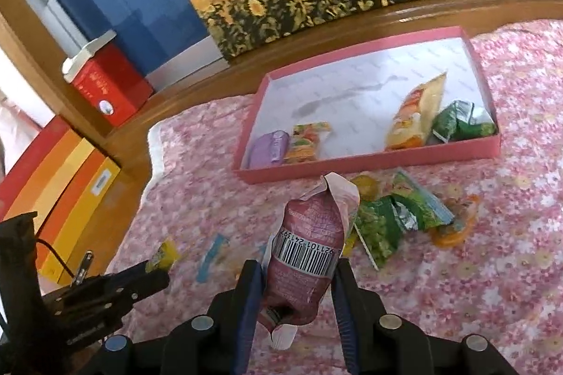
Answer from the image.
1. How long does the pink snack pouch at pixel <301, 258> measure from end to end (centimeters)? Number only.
7.4
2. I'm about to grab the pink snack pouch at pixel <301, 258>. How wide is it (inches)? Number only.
1.1
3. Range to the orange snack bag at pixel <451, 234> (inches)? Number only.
7.3
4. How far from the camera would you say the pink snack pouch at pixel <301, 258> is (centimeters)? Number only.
11.0
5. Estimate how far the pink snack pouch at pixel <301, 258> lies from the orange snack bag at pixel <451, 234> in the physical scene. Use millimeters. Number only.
131
